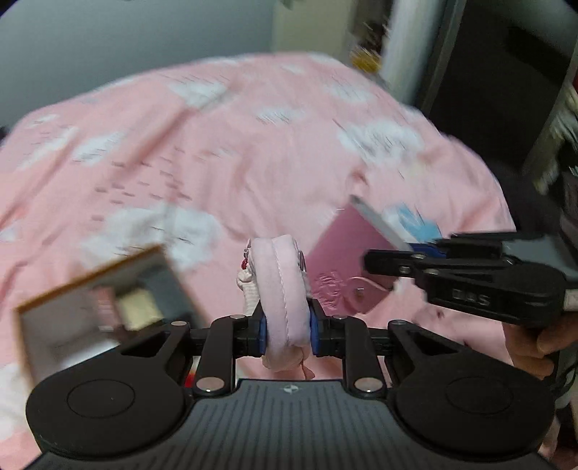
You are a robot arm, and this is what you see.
At which pixel can you see a soft pale-pink padded pouch, and how far away, in centimeters?
(280, 286), 13.2 cm

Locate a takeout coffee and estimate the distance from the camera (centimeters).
can't see any takeout coffee

Is a pink cloud-print bedspread in the frame?
yes

